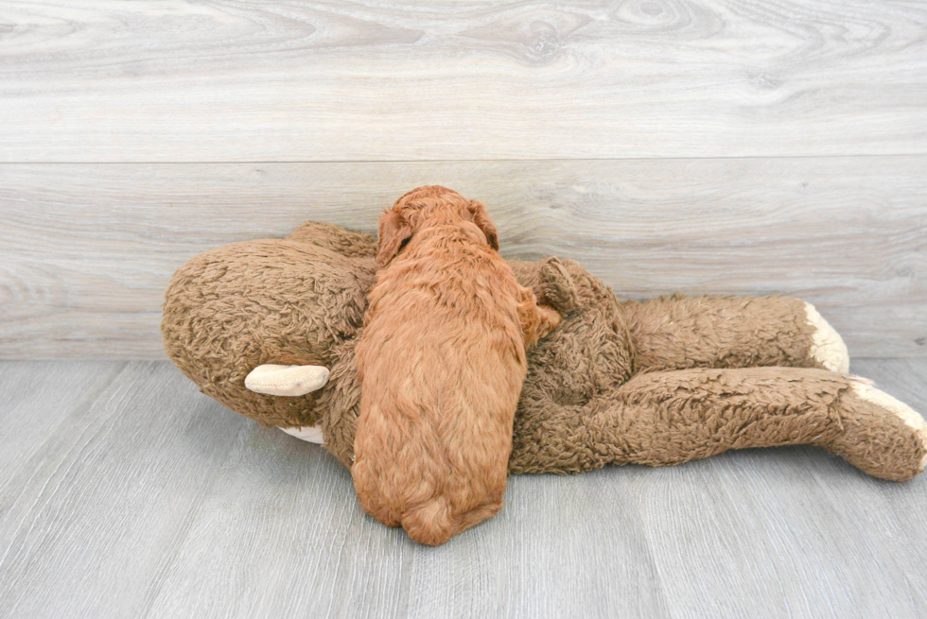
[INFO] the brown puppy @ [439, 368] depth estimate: 66.4cm
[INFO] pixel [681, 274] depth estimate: 90.9cm
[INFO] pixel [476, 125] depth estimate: 83.9cm
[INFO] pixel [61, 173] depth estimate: 86.9cm
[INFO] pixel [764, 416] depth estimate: 74.1cm
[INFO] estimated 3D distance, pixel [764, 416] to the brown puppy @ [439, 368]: 29.4cm
